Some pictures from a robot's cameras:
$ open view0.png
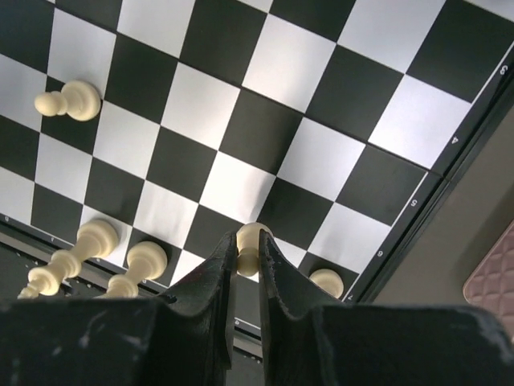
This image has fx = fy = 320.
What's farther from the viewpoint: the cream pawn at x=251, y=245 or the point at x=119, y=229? The point at x=119, y=229
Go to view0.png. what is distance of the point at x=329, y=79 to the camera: 15.4 cm
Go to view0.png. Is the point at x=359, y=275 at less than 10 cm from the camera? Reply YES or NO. NO
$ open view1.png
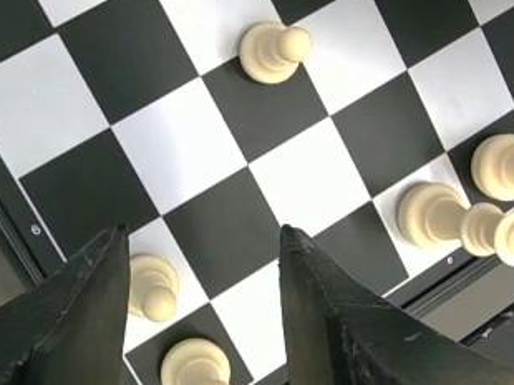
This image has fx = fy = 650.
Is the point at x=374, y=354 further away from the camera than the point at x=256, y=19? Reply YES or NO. NO
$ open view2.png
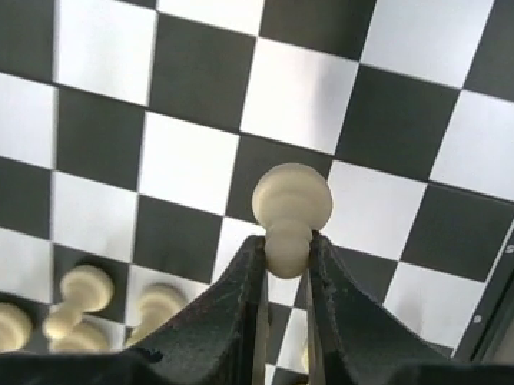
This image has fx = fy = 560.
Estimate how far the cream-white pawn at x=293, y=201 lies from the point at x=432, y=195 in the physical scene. 8.4 cm
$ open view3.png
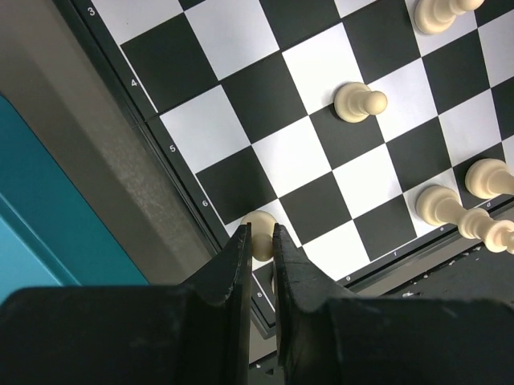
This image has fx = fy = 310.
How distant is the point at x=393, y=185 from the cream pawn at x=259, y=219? 8.9 cm
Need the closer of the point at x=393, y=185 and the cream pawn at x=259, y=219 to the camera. The cream pawn at x=259, y=219
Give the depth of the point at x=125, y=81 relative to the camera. 15.5 cm
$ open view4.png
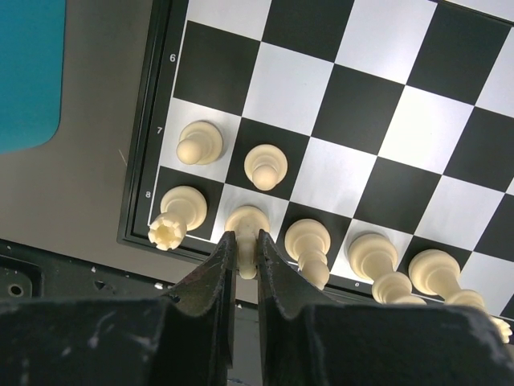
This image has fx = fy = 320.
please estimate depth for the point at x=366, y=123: 15.4 cm
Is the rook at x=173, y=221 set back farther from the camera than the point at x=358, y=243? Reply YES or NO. NO
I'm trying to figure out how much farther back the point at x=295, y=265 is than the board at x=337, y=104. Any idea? 2.8 cm
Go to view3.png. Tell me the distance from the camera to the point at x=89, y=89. 17.2 cm
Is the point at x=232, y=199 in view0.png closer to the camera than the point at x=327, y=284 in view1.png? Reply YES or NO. NO
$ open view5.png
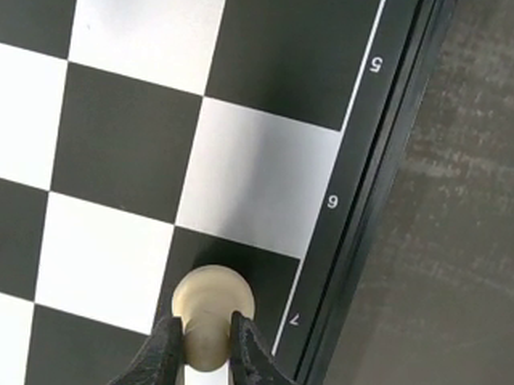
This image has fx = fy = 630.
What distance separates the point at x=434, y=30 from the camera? 14.9 cm
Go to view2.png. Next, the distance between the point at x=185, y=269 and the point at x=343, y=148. 8.7 cm
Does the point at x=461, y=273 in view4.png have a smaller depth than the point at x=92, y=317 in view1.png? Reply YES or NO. NO
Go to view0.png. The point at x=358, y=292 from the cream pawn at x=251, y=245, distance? 8.3 cm
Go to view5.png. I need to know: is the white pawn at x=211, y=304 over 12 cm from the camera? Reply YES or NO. YES
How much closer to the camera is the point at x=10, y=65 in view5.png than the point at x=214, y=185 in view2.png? 5.8 cm
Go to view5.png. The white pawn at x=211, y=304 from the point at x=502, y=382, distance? 10.3 cm
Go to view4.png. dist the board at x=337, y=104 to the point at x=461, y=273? 12.1 cm
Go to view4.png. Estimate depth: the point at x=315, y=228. 16.3 cm
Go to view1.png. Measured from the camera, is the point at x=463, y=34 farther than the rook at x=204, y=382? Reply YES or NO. YES
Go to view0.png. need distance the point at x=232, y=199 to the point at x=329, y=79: 8.3 cm
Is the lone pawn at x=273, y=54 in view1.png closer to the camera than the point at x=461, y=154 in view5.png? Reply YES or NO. NO
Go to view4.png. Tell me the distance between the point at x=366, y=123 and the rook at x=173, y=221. 10.2 cm
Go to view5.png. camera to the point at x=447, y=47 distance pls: 17.1 cm
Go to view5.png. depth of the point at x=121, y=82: 15.9 cm
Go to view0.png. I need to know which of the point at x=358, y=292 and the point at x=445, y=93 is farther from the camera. The point at x=358, y=292
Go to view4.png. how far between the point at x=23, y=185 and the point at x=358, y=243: 20.2 cm
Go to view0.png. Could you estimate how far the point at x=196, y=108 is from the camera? 16.9 cm
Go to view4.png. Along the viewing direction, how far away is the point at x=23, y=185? 19.2 cm
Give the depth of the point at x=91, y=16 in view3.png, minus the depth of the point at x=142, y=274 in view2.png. -10.1 cm
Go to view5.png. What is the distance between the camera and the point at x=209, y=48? 15.5 cm
